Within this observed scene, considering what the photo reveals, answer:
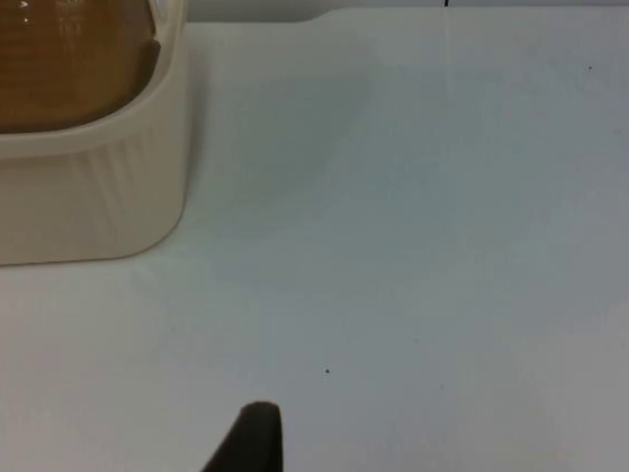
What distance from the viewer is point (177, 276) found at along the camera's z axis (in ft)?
1.638

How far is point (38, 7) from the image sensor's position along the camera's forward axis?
412 mm

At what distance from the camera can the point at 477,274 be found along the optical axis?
1.620ft

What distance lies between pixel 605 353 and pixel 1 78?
16.01 inches

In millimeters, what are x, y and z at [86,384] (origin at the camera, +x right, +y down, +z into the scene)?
(-147, 96, 439)

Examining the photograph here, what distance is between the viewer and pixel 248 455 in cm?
9.3

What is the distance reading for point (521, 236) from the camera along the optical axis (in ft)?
1.701

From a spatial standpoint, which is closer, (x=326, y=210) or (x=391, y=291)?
(x=391, y=291)

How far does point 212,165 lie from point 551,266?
0.932 feet

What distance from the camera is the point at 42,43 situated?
409 millimetres

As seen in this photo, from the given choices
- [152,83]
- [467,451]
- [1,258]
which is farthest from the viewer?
[1,258]

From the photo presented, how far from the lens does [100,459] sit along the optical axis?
1.323 ft

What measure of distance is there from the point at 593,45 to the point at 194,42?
15.77 inches

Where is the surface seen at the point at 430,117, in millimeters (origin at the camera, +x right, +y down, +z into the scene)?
(104, -106, 621)

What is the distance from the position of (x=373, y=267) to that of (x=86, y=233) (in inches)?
8.08

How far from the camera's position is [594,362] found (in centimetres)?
44.0

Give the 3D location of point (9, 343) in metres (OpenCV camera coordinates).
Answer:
(-0.205, 0.072, 0.462)

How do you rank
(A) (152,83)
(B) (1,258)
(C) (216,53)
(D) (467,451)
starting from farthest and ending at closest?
(C) (216,53) > (B) (1,258) > (A) (152,83) > (D) (467,451)

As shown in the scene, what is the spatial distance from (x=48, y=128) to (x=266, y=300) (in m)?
0.178

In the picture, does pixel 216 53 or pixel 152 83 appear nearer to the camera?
pixel 152 83

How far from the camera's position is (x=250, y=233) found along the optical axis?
0.527 meters

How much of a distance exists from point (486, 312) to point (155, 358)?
0.739 ft
